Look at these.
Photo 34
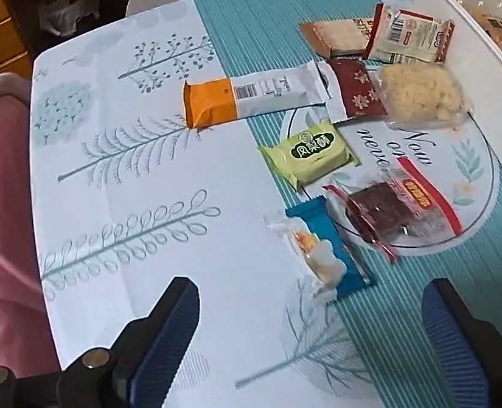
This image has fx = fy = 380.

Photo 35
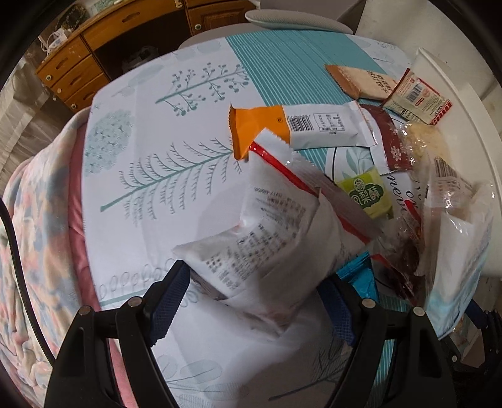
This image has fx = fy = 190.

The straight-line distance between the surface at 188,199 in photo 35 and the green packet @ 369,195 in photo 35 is 14.2 centimeters.
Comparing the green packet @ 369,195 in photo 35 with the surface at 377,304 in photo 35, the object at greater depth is the green packet @ 369,195 in photo 35.
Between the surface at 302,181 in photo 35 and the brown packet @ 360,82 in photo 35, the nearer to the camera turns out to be the surface at 302,181 in photo 35.
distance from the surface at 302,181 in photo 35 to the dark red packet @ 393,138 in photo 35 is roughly 13.6 centimeters
